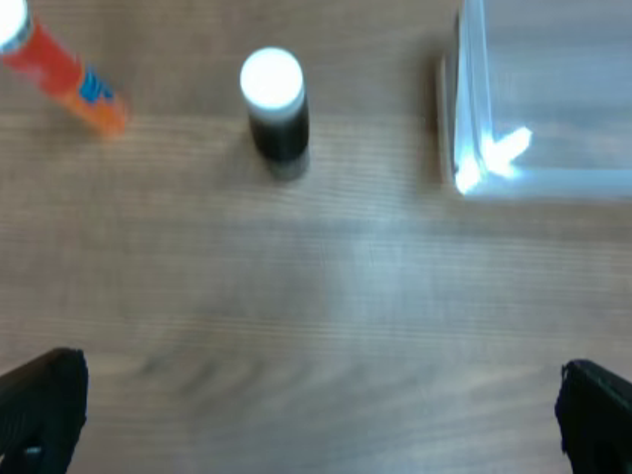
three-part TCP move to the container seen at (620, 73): right 212 millimeters / up 1 millimeter / forward 280 millimeters
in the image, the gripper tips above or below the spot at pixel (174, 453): above
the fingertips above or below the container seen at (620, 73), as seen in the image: below
